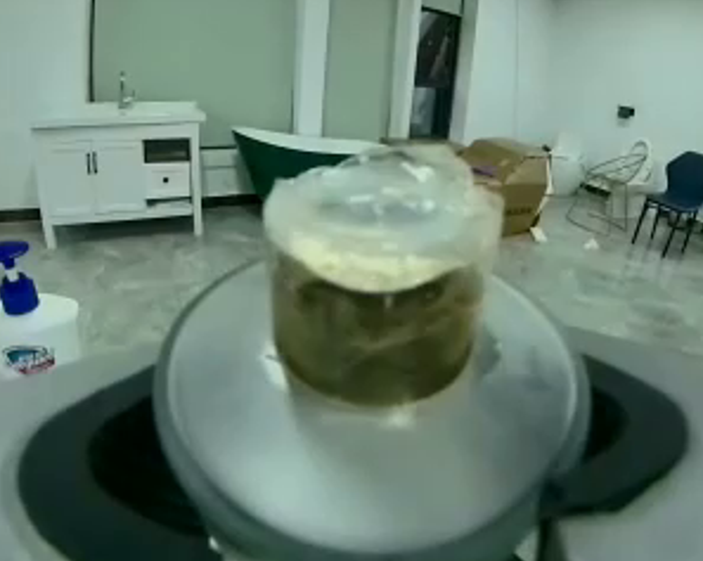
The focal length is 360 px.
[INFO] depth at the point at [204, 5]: 192.0 centimetres
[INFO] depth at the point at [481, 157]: 257.5 centimetres
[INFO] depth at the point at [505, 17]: 293.5 centimetres
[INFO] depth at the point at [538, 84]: 359.3 centimetres
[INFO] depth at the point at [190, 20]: 193.6 centimetres
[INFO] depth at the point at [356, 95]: 285.0 centimetres
